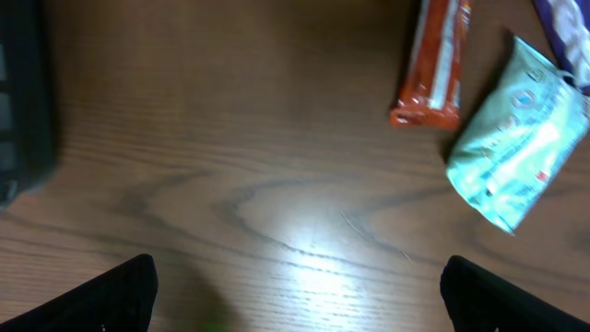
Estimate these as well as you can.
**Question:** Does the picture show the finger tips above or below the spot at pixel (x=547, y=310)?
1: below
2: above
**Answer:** 2

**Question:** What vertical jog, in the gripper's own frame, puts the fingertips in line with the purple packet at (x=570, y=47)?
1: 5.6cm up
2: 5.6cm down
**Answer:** 1

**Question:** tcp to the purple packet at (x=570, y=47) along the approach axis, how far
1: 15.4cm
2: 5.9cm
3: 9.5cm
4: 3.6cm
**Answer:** 1

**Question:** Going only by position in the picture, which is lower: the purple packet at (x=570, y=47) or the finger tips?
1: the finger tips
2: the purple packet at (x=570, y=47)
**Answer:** 1

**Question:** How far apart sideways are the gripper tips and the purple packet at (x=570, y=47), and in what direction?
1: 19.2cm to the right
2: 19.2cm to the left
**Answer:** 1

